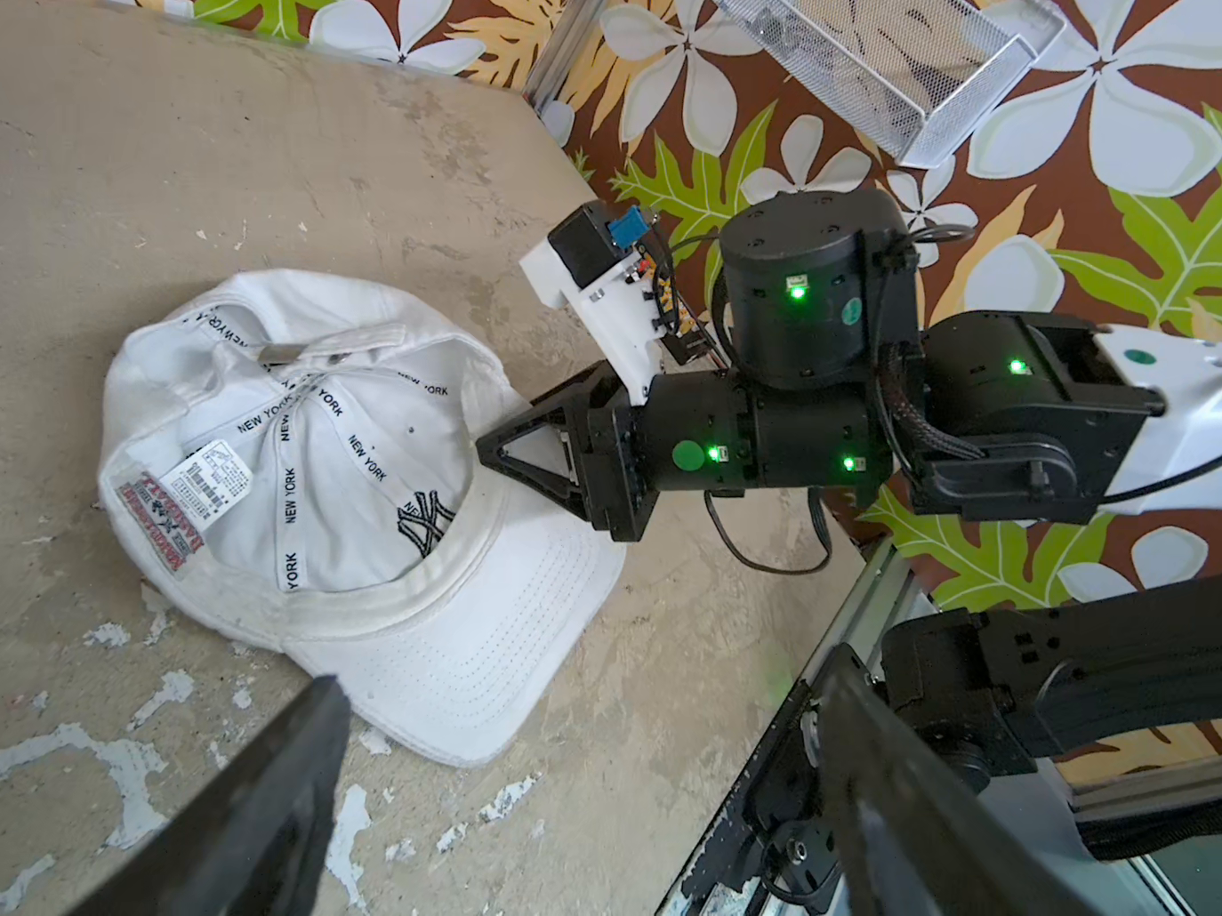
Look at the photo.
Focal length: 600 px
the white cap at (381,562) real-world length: 29 cm
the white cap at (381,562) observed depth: 33 cm
